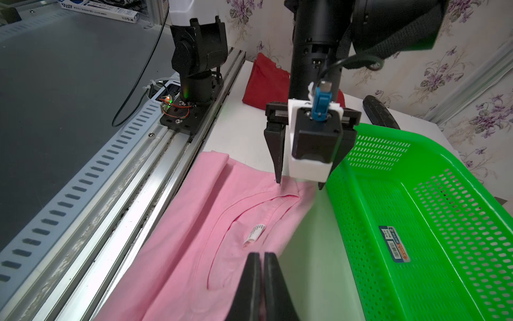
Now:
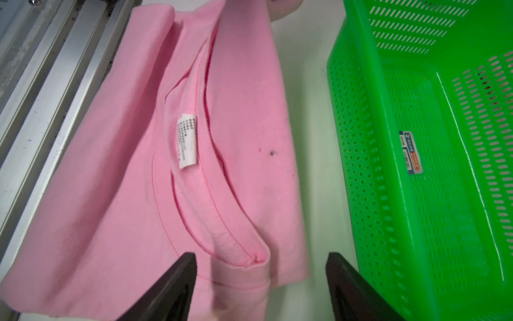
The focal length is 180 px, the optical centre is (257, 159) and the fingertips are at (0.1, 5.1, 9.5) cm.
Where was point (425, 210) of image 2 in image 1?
[421, 297]
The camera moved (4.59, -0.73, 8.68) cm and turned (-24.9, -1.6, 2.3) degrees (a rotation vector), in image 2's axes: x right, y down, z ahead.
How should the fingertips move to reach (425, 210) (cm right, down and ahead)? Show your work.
In image 1: (421, 297)
Lens distortion: small, but non-square pixels can throw off triangulation
Depth by eye: about 22.2 cm
Right of the camera: about 20.8 cm
Down from the camera: about 5.9 cm
Offset = (right, down, depth) - fingertips = (20.8, 5.9, 22.2) - (0.1, 5.1, 9.5) = (20.7, 0.8, 12.7) cm
Is that point where the fingertips would close? no
